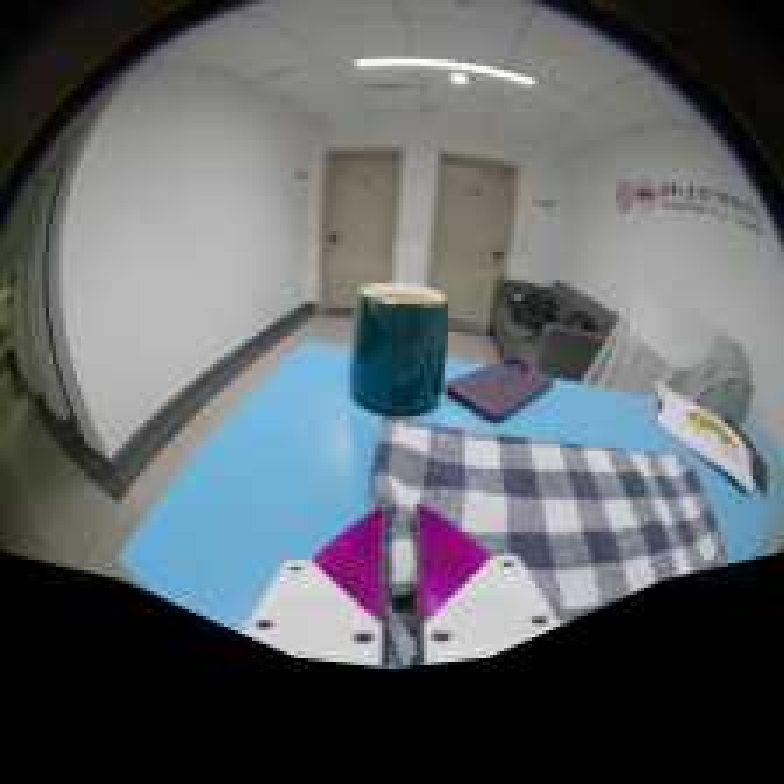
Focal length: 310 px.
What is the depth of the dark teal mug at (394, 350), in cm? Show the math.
Real span ≈ 9.1 cm
Opposite edges: (355, 350), (446, 350)
Apparent span = 446 - 355 = 91 px
Distance from the camera = focal length * real span / apparent span = 310 * 9.1 / 91 = 31.0 cm
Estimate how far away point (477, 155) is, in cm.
257.7
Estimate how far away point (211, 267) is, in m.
1.84
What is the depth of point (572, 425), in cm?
32.6
